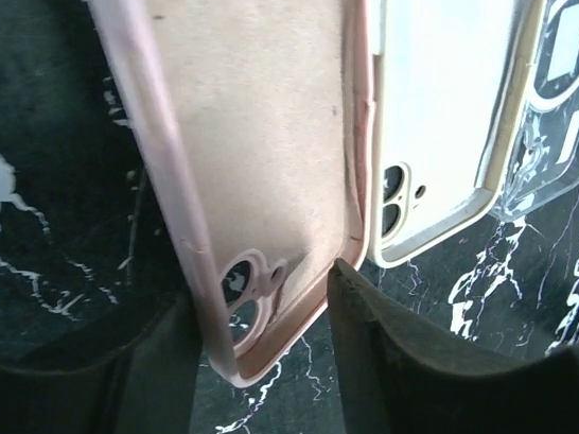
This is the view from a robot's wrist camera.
[request] How far off are the gripper fingertips from the phone @ (231, 28) in centimeters? Number only.
[reply] 7.5
